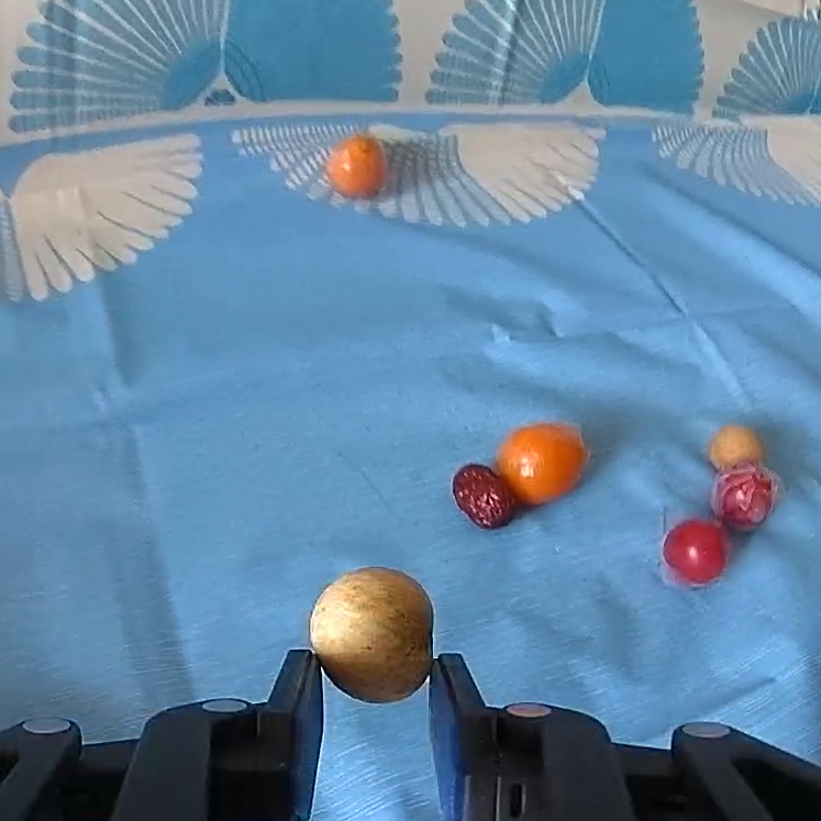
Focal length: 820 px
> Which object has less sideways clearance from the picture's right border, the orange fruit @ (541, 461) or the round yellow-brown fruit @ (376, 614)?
the orange fruit
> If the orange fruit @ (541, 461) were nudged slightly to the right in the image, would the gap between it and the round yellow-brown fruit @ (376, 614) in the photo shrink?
no
